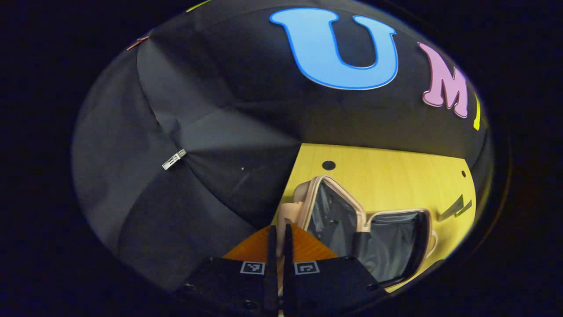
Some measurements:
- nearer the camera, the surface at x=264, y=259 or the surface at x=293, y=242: surface at x=264, y=259
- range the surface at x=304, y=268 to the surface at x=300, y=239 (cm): 3.7
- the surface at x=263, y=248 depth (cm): 8.2
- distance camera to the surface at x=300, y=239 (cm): 9.7
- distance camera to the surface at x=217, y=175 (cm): 44.1
